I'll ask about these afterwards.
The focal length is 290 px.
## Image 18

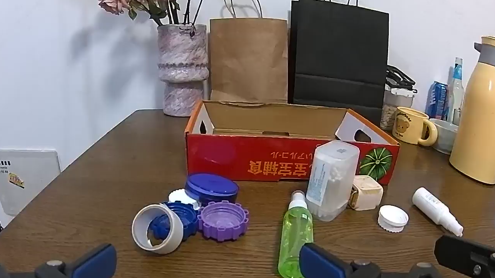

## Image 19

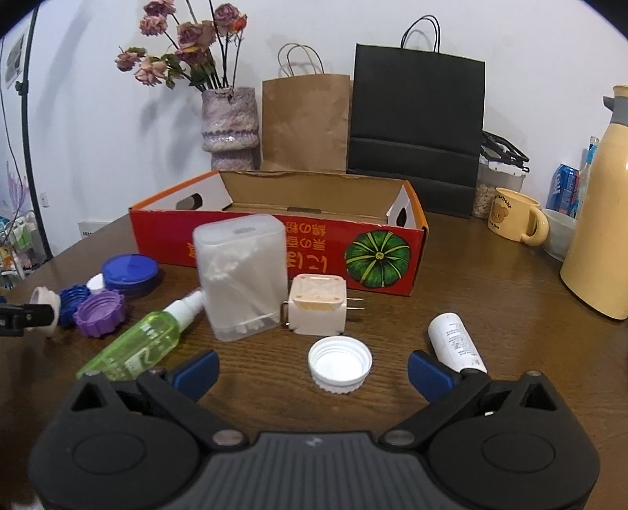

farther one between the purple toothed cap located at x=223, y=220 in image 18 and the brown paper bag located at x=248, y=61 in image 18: the brown paper bag
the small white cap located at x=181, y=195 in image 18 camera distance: 34.2 cm
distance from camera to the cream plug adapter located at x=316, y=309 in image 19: 21.1 cm
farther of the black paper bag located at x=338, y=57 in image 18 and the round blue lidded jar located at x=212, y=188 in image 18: the black paper bag
